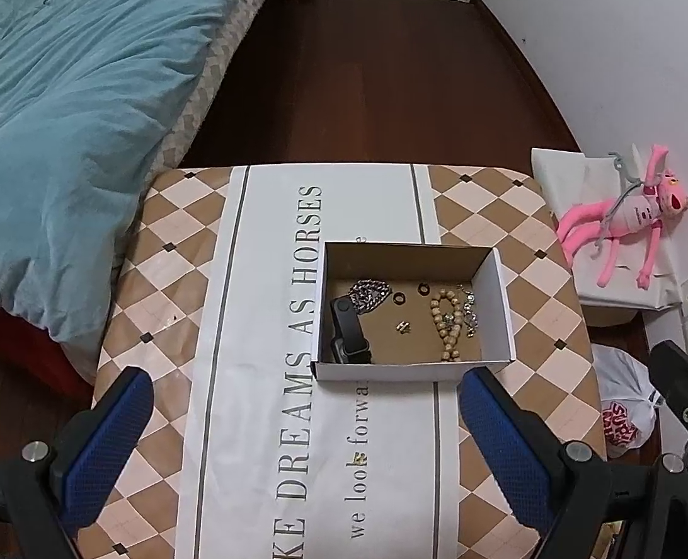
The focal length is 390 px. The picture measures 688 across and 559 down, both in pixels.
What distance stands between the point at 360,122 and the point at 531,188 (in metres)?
0.842

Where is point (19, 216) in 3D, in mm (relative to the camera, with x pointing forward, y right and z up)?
(296, -339, 62)

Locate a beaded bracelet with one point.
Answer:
(447, 324)

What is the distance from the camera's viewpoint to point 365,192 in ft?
1.595

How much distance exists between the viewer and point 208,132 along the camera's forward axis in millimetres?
1175

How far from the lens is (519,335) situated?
0.399m

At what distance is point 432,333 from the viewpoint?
0.399 m

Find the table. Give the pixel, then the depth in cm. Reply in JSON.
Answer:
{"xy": [352, 523], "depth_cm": 30.7}

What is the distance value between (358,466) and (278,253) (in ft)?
0.816

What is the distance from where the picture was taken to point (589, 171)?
83.6 cm

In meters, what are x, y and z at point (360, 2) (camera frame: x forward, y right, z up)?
(1.736, 0.133, 1.519)

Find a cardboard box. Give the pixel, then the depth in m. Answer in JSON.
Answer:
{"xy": [411, 371], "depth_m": 0.331}

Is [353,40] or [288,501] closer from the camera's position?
[288,501]

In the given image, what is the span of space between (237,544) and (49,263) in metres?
0.337

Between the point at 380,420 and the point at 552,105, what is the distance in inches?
54.72

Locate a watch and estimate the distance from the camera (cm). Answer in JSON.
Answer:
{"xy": [348, 331], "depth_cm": 34.4}

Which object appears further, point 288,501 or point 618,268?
point 618,268

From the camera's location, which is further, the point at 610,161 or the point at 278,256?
the point at 610,161

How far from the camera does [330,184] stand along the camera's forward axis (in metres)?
0.491

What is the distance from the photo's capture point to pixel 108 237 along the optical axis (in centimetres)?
38.0

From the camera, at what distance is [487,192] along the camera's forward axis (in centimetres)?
49.6
